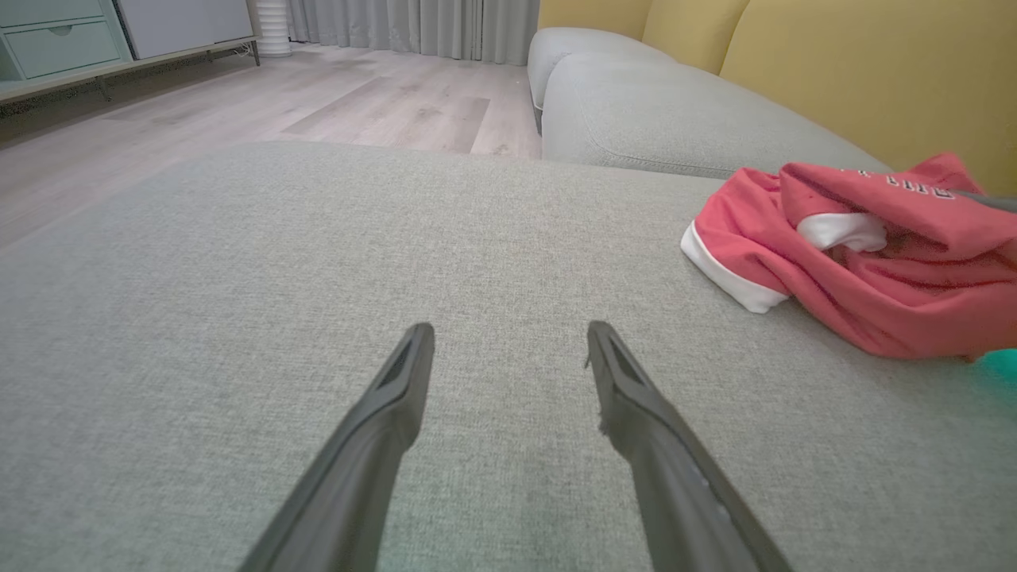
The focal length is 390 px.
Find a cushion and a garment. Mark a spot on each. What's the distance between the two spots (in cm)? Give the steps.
Cushion: at (238, 279), depth ≈ 19.4 cm
Garment: at (873, 279), depth ≈ 17.7 cm
Offset across the image ≈ 30.8 cm
Depth offset = 19.4 - 17.7 = 1.7 cm
Distance = √(offset across the image² + depth offset²) = √(30.8² + 1.7²) = 30.8 cm
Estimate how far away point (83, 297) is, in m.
0.180
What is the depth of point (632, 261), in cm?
22.8
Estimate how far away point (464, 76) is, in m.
2.578
